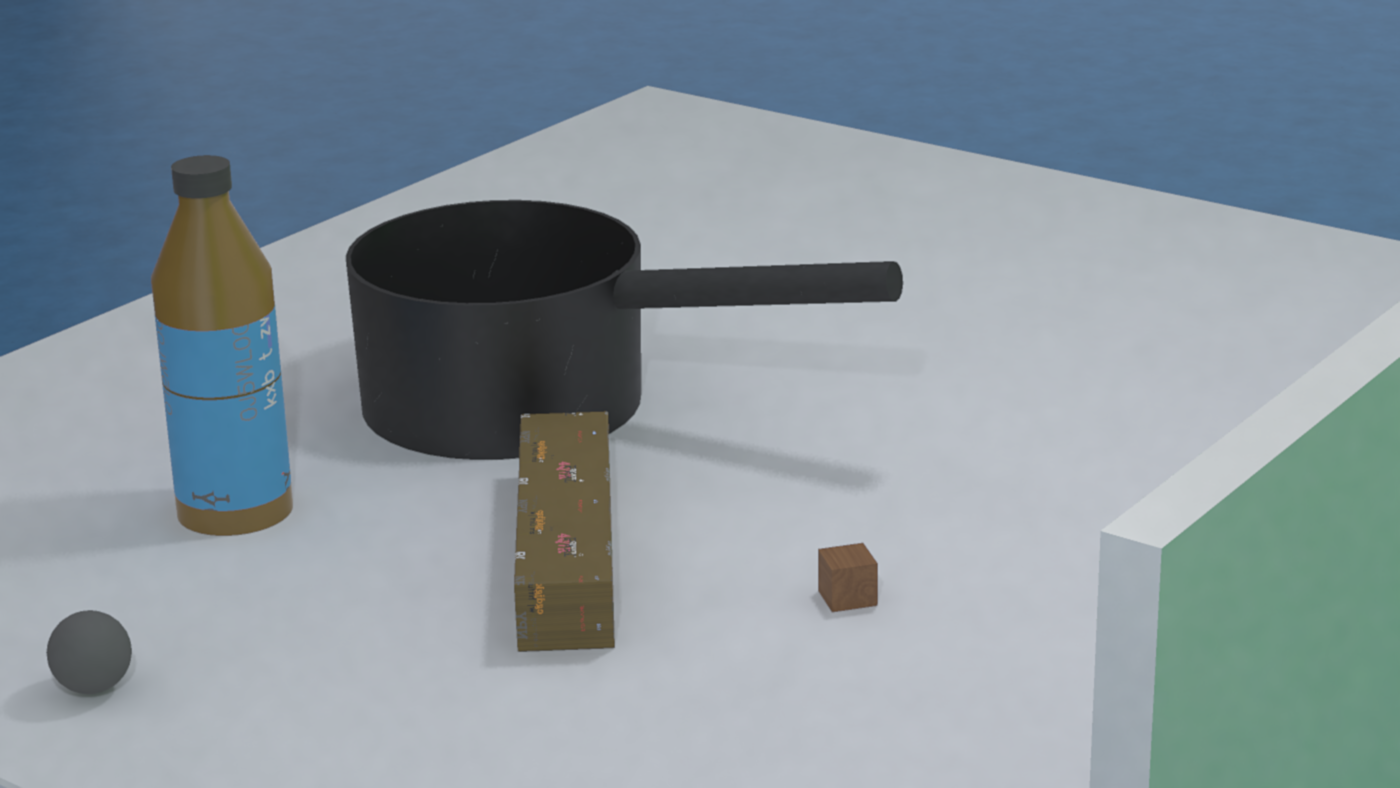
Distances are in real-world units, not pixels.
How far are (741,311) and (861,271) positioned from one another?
0.911 ft

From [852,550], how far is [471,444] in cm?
26.4

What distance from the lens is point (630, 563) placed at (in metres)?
1.41

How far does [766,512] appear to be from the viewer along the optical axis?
57.59 inches

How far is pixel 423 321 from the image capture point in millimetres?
1502

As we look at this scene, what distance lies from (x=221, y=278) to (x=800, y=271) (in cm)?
31.0

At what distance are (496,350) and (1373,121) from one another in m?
3.46

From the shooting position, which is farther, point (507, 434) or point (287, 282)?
point (287, 282)

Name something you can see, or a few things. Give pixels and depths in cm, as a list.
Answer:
- box [564, 534]: 135.9 cm
- ball [89, 652]: 127.8 cm

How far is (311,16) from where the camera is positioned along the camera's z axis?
17.804 ft

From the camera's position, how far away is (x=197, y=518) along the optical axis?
1451 mm

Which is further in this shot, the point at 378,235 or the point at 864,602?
the point at 378,235

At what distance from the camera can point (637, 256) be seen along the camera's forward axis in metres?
1.55

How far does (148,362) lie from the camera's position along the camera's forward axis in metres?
1.67

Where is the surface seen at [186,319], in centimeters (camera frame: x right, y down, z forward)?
(-26.4, -3.8, 140.1)

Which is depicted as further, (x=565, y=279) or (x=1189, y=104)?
(x=1189, y=104)

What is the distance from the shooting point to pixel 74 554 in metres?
1.44

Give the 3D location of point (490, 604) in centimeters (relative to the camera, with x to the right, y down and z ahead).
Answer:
(-10.6, 10.6, 137.4)
